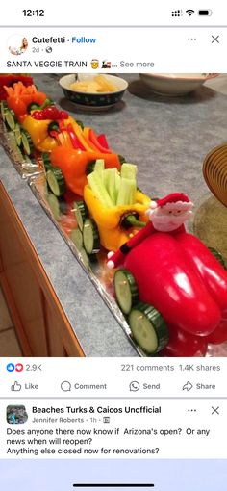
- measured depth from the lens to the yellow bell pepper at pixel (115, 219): 76 cm.
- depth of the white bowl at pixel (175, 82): 135 cm.
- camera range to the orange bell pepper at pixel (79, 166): 86 cm.
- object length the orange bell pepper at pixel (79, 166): 9 cm.
